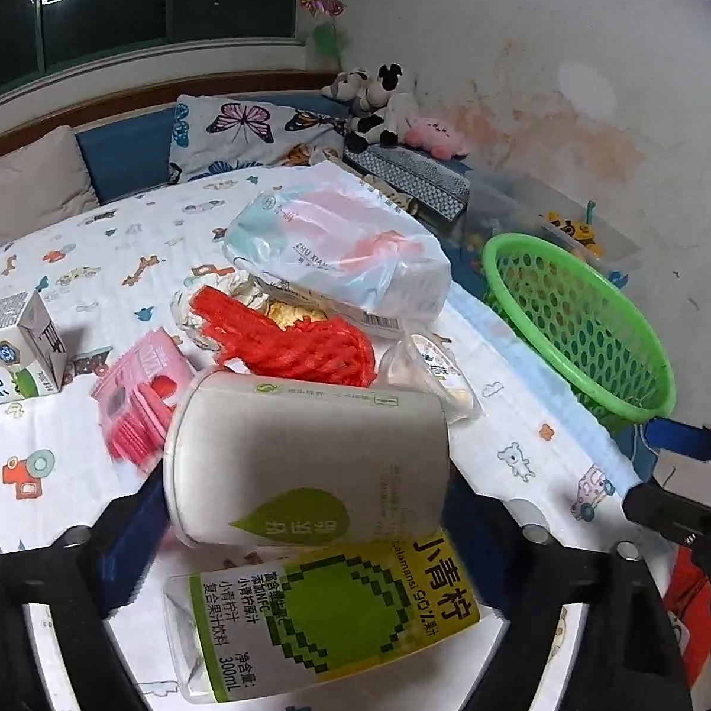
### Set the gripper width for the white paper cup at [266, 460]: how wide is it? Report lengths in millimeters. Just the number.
49

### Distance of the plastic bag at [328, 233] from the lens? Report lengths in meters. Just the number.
0.203

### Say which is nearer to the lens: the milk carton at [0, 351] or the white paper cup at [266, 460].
white paper cup

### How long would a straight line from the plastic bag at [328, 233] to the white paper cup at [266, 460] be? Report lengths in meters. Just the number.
0.149

